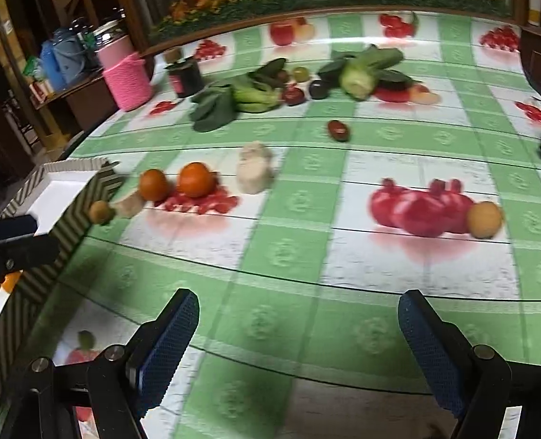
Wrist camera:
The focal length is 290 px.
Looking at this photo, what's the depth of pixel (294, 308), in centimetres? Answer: Roughly 17.2 cm
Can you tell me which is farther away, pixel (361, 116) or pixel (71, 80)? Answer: Pixel (71, 80)
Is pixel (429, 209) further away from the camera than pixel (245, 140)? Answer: No
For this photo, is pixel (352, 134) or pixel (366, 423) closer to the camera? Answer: Pixel (366, 423)
